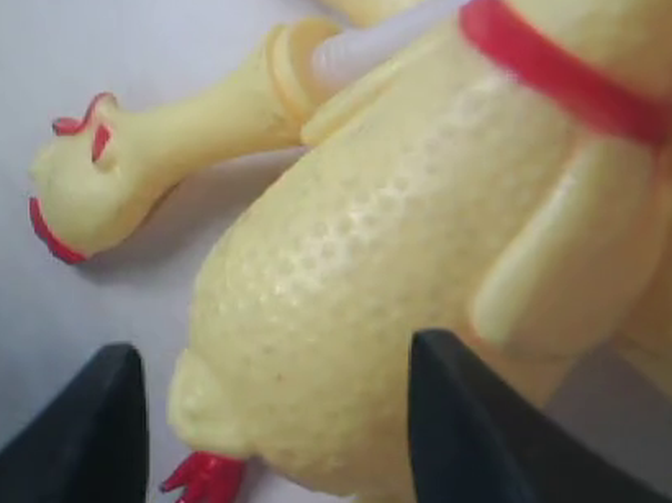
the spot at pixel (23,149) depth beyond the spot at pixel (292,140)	100 mm
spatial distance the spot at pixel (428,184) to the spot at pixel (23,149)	244 mm
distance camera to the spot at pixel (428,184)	164 mm
